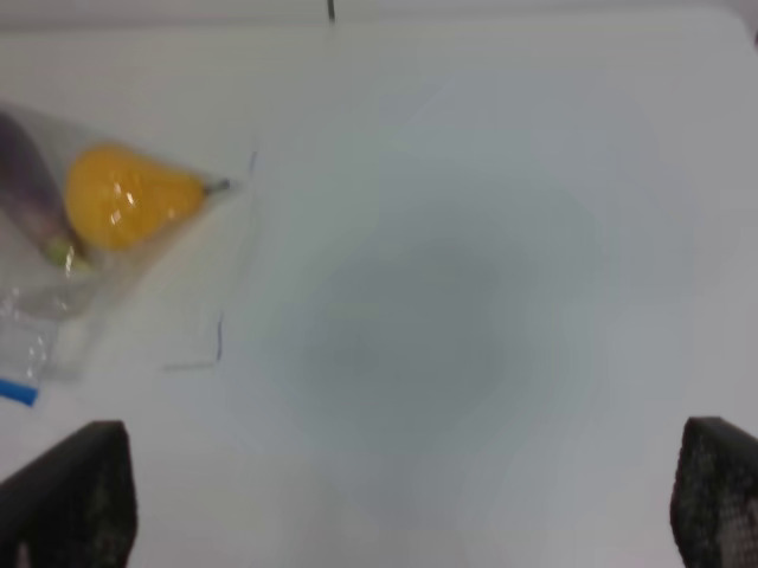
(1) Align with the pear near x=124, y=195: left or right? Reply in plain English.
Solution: Should be left.
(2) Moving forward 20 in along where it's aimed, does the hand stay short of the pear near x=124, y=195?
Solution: No
